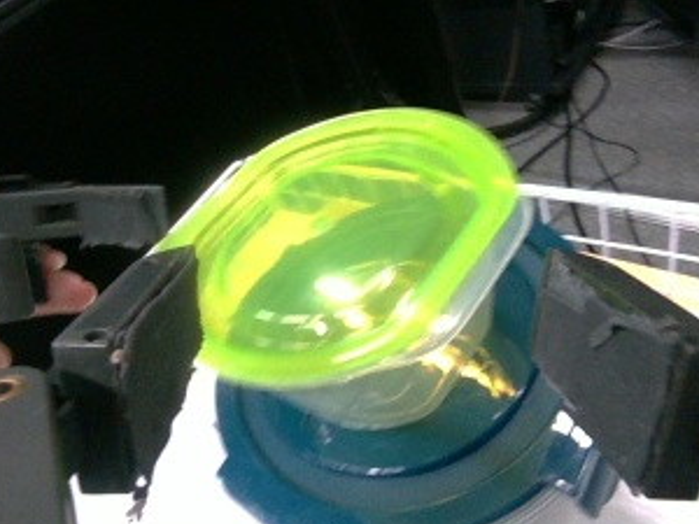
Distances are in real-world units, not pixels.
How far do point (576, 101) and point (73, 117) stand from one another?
1533 mm

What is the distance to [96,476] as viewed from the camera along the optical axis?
0.215ft

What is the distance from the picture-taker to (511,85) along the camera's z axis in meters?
1.708

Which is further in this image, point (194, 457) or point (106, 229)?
point (194, 457)

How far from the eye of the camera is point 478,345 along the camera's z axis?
0.578ft

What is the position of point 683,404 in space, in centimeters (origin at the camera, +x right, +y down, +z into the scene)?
(4.3, 1.8, 6.8)

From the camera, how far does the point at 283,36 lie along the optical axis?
56.40 inches

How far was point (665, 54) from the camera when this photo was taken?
173.4 centimetres

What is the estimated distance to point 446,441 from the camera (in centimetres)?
15.7

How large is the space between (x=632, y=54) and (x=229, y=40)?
138.6 cm

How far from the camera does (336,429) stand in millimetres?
172

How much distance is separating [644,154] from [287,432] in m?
1.596

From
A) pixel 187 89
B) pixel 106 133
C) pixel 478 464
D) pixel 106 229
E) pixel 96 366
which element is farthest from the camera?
pixel 187 89

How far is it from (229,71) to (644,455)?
1385 mm

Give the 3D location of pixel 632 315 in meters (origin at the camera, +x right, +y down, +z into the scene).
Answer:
(0.041, 0.008, 0.076)

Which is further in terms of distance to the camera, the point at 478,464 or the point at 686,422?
the point at 478,464

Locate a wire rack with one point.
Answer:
[662, 229]

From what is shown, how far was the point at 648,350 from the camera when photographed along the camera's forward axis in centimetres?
7.2
